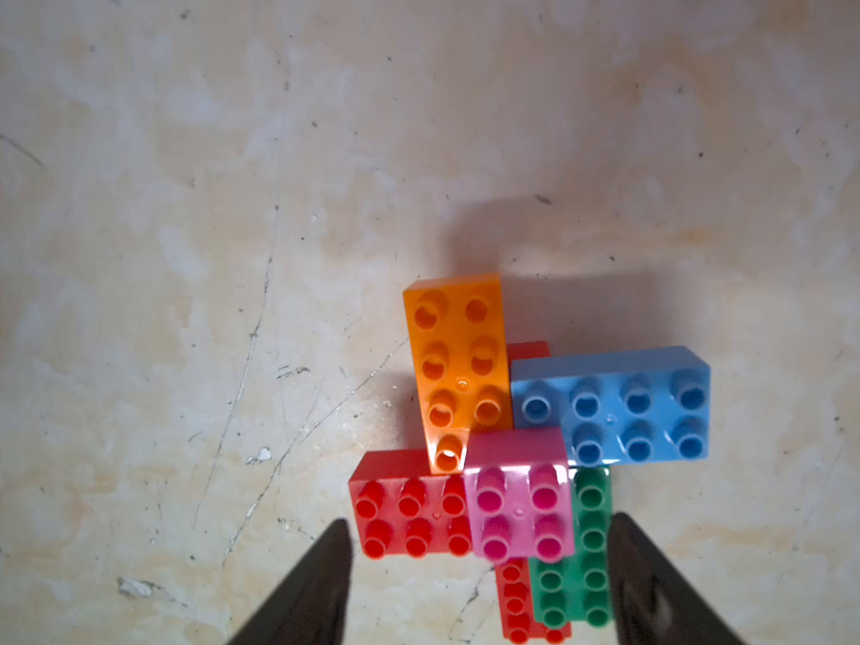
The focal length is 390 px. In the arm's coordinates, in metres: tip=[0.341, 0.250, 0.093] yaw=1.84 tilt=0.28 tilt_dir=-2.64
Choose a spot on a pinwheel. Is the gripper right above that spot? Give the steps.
Pinwheel: at (518, 501)
Where the gripper would land: (479, 494)
Error right in the image ≈ 0.011 m
Error up in the image ≈ -0.004 m
Image right, in the arm's axes = (cos(yaw), sin(yaw)) = (cos(1.84), sin(1.84)) = (-0.266, 0.964)
Image up, in the arm's axes = (-sin(yaw), cos(yaw)) = (-0.964, -0.266)
Move = error right · image right + error up · image up = 0.011 · (-0.266, 0.964) + (-0.004) · (-0.964, -0.266) = (0.001, 0.012) m
Goal = tip + move = (0.341, 0.250) + (0.001, 0.012) = (0.342, 0.262) m
Length of the move = √(0.001² + 0.012²) = 0.012 m
Lined up (within 0.02 m)? 0.012 < 0.02, so yes
